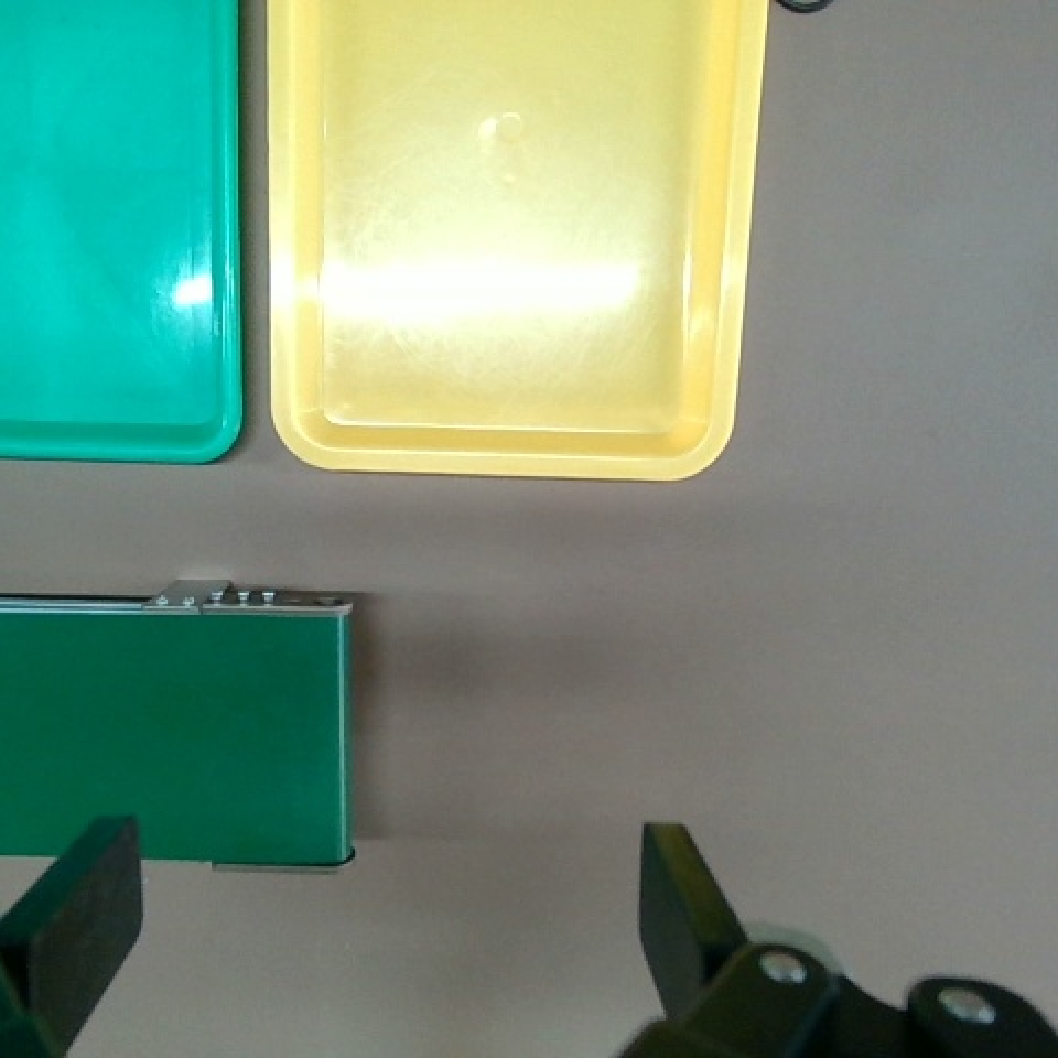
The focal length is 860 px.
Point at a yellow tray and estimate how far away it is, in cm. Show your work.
Position in the image: (510, 186)
Endpoints: (272, 240), (746, 240)
Size in pixels = 746 - 272 = 474 px
True size ≈ 26.4 cm
Distance from the camera = focal length × true size / size in pixels = 860 × 26.4 / 474 = 47.9 cm
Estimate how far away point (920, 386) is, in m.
0.506
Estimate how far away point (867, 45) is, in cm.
47.3
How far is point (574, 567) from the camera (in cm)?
53.1
